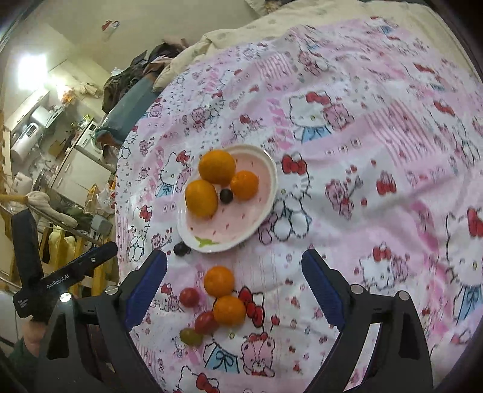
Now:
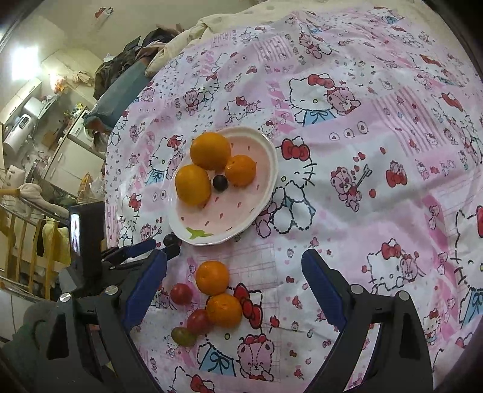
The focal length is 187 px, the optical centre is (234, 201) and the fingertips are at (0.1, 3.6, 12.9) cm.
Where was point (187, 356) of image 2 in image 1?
[193, 356]
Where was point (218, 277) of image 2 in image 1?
[223, 281]
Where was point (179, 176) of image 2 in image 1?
[188, 190]
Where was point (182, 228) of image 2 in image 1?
[191, 238]
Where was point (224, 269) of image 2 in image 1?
[229, 274]
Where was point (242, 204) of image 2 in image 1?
[246, 215]
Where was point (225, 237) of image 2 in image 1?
[230, 245]
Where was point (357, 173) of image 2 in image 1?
[349, 185]
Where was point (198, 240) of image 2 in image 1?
[206, 248]
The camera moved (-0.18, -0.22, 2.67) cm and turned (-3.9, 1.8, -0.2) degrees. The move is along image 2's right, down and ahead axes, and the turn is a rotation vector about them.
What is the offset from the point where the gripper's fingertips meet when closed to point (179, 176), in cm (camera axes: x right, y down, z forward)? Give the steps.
Match in image 1: (188, 190)
Lens distortion: small
With the camera's turn undone = (188, 190) rotated by (3.9, -1.8, 0.2) degrees = (181, 177)
Disparity in x = 181 − 179 = 2 px, too small to triangulate
Depth ≈ 26.9 cm
Right of the camera ≈ -8.2 cm
Down from the camera ≈ -3.7 cm
From the fingertips = (right, down, depth) − fingertips = (-8.2, -3.7, 26.9) − (0.1, 3.6, 12.9) = (-8.3, -7.3, 14.0) cm
Is that point where the fingertips would close? no
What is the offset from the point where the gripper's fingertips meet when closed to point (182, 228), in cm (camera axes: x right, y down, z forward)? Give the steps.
Match in image 1: (191, 238)
Lens distortion: small
With the camera's turn undone = (191, 238) rotated by (3.9, -1.8, 0.2) degrees = (185, 225)
Disparity in x = 185 − 182 = 3 px, too small to triangulate
Depth ≈ 27.3 cm
Right of the camera ≈ -7.8 cm
Down from the camera ≈ 4.2 cm
From the fingertips = (right, down, depth) − fingertips = (-7.8, 4.2, 27.3) − (0.1, 3.6, 12.9) = (-7.9, 0.6, 14.4) cm
Is that point where the fingertips would close? no
